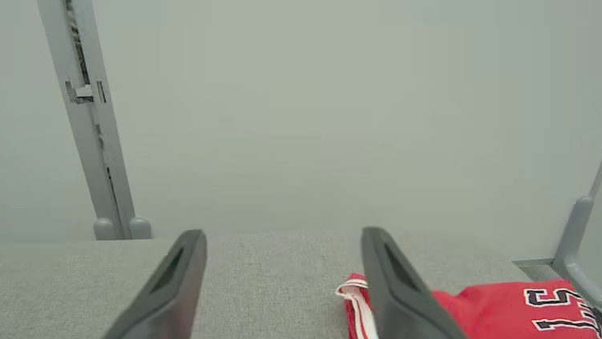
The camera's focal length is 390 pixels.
Q: Now find how far the slanted metal leg located at (575, 231) is from the spot at (143, 184).
Options: 911 millimetres | 1790 millimetres
A: 911 millimetres
Q: I want to know how far the slanted metal leg located at (575, 231) is from the camera.
Options: 451 millimetres | 1724 millimetres | 230 millimetres | 881 millimetres
A: 881 millimetres
Q: depth of the spot at (25, 104)
Options: 315 millimetres | 652 millimetres
A: 652 millimetres
Q: From where this photo was taken, how far away is the spot at (143, 184)?
Options: 729 millimetres | 1101 millimetres
A: 729 millimetres
Q: What is the depth value of the spot at (461, 20)?
Options: 1007 millimetres | 1445 millimetres | 2073 millimetres | 702 millimetres
A: 702 millimetres
Q: the depth at the spot at (542, 39)?
Options: 733 millimetres | 398 millimetres
A: 733 millimetres
Q: does the spot at (14, 267) sit closer to the lens than the spot at (383, 163) does
Options: Yes | No
A: Yes
Q: Estimate, in the real 3D scene, the distance from the spot at (461, 20) to the spot at (491, 77).
Options: 55 millimetres | 120 millimetres | 262 millimetres
A: 120 millimetres
